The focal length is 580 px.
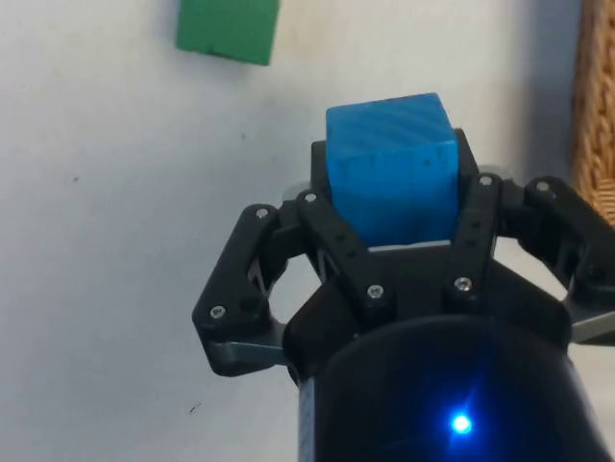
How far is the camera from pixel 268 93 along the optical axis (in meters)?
0.37

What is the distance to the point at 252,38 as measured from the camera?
0.30 metres

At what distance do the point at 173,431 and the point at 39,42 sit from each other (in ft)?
1.08

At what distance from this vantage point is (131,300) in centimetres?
44.0

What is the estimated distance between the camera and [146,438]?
0.51 meters

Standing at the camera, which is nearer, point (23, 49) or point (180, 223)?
point (23, 49)

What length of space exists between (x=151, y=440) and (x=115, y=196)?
0.24 m

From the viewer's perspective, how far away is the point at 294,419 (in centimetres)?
51.6

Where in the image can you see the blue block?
[392,172]

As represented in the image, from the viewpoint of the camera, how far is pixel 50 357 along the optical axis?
461mm

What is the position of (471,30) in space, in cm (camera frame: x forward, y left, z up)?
(36.0, -9.9, 12.9)

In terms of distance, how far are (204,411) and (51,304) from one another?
156 millimetres

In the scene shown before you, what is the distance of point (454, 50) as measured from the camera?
36.5 centimetres

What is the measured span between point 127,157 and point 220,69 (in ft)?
0.28

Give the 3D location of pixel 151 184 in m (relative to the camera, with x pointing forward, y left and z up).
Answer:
(0.394, 0.106, 0.038)

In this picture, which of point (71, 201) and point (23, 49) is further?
point (71, 201)

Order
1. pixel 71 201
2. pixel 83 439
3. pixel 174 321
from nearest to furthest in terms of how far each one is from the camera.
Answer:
1. pixel 71 201
2. pixel 174 321
3. pixel 83 439

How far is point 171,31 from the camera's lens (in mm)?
347
